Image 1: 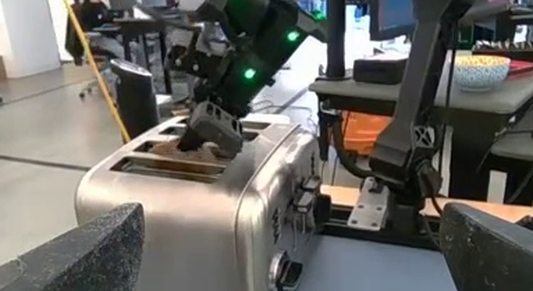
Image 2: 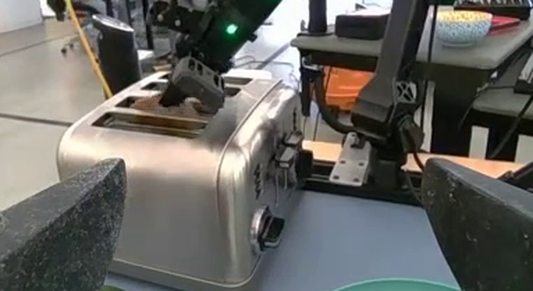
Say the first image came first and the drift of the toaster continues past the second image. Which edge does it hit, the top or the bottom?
The top

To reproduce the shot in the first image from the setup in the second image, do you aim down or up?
Up

